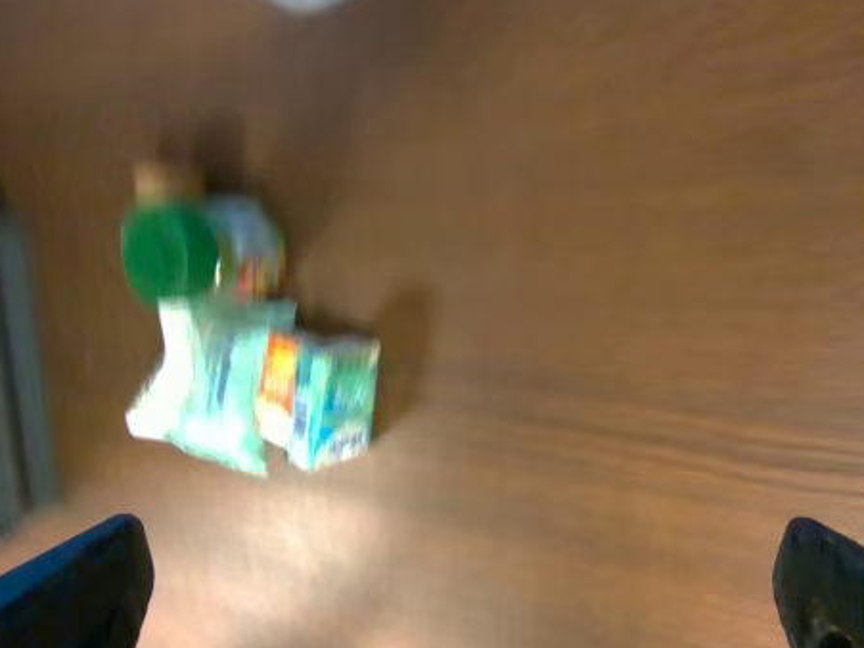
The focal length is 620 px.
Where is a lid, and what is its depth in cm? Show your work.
Position in the image: (169, 246)
Endpoints: (162, 204), (178, 295)
Span in the image = sqrt((178 - 162)^2 + (295 - 204)^2) = 92 px
Physical span: about 5.5 cm
Depth = focal length * physical span / span in the image = 620 * 5.5 / 92 = 37.1 cm
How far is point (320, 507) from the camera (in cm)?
45.5
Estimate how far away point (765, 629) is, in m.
0.308
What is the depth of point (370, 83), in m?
0.384
